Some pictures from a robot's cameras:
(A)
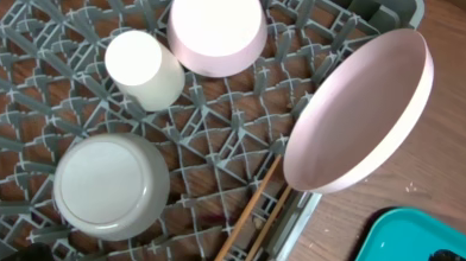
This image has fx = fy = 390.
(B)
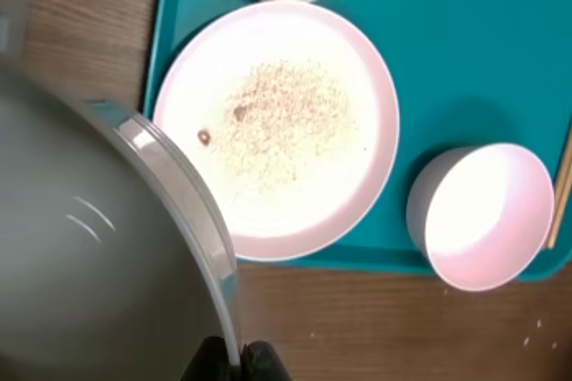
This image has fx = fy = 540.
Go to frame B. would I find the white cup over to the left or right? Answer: right
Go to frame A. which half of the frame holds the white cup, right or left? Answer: left
